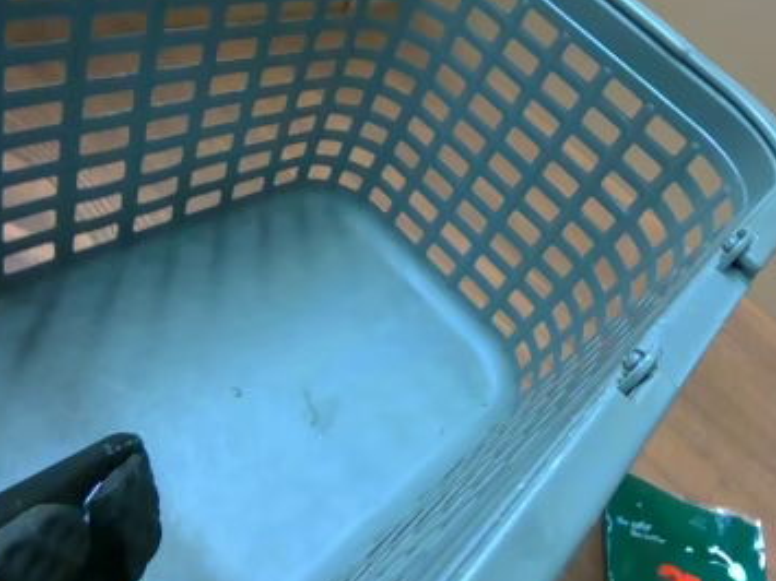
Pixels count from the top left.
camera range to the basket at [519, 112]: 447 millimeters.
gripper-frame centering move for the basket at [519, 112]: Right 13 millimeters, then down 62 millimeters.
